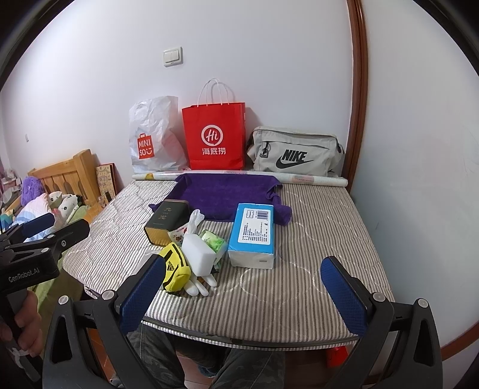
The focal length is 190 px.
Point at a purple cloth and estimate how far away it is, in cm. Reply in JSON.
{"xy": [217, 195], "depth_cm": 60.6}
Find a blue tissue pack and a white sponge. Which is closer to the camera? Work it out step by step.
Blue tissue pack: at (251, 239), depth ~ 36.7 cm
White sponge: at (200, 255), depth ~ 30.9 cm
Depths: 30.9 < 36.7
Answer: white sponge
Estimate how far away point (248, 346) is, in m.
0.272
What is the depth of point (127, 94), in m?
0.668
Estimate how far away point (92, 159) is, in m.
0.849
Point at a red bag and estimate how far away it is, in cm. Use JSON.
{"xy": [215, 131], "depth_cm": 65.9}
